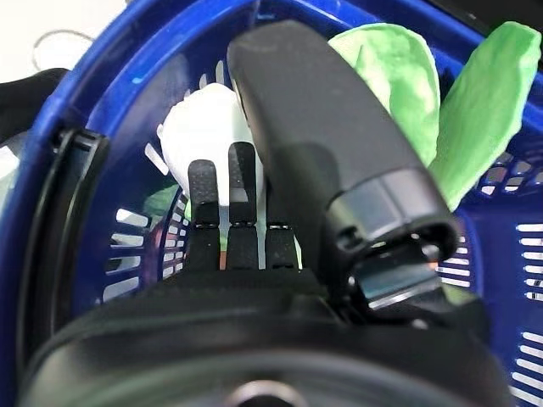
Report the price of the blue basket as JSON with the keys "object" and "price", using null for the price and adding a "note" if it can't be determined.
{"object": "blue basket", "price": null, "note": "can't tell from the photo"}
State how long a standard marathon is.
A standard marathon is 42.195 kilometres long, or about 26.2 miles.
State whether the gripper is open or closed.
The gripper is open, with its thumb apart from its fingers.
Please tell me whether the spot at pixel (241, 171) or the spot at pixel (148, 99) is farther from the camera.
the spot at pixel (148, 99)
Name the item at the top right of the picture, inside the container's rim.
Light green cloth
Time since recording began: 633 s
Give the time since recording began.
633 s
